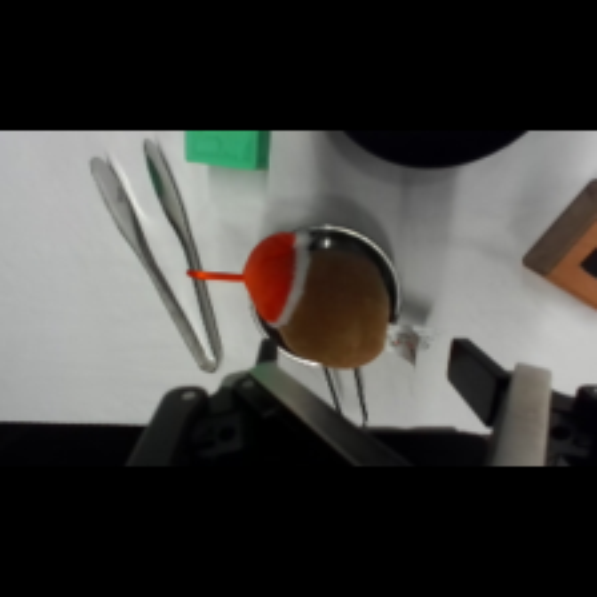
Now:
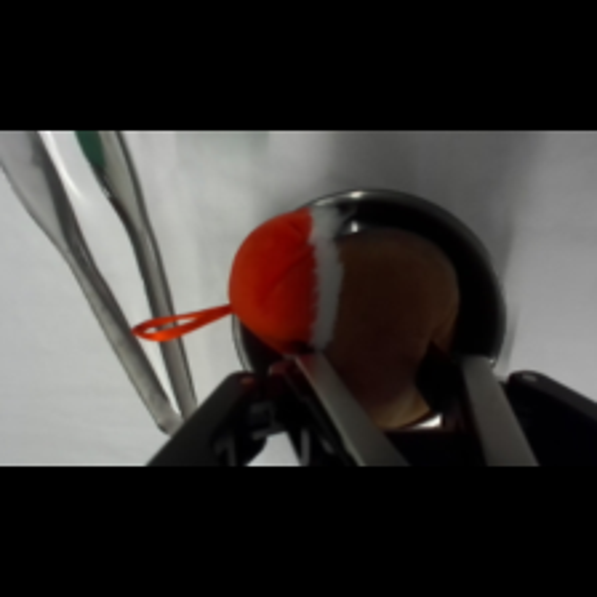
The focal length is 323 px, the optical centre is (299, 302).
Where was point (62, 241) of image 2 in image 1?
[138, 247]
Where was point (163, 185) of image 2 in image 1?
[201, 211]
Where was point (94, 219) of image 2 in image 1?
[155, 233]
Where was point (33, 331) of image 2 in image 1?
[112, 307]
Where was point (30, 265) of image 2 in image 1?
[112, 262]
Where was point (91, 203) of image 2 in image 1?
[154, 223]
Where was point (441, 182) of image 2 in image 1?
[373, 208]
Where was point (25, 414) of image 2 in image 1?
[105, 363]
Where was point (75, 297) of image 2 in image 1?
[142, 283]
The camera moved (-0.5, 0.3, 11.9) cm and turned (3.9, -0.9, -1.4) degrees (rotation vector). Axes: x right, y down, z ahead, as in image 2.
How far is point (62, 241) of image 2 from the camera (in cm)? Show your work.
In image 1: (138, 247)
Lens distortion: small
Corrected for the turn = (138, 247) rotated by (-3.9, 0.9, 1.4) degrees = (147, 266)
Parallax in x = 147 - 62 = 85 px
Pixels from centre = 147 - 299 = -152 px
Depth = (focal length * move right - pixels from centre * move ahead) / parallax = (323 * (-0.5) - (-152) * 11.9) / 85 = (-161.5 - (-1808.8)) / 85 = 1647.3 / 85 = 19.4 cm
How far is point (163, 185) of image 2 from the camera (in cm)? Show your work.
In image 1: (201, 211)
Lens distortion: small
Corrected for the turn = (201, 211) rotated by (-3.9, 0.9, 1.4) degrees = (210, 232)
Parallax in x = 210 - 163 = 47 px
Pixels from centre = 210 - 299 = -89 px
Depth = (focal length * move right - pixels from centre * move ahead) / parallax = (323 * (-0.5) - (-89) * 11.9) / 47 = (-161.5 - (-1059.1)) / 47 = 897.6 / 47 = 19.1 cm
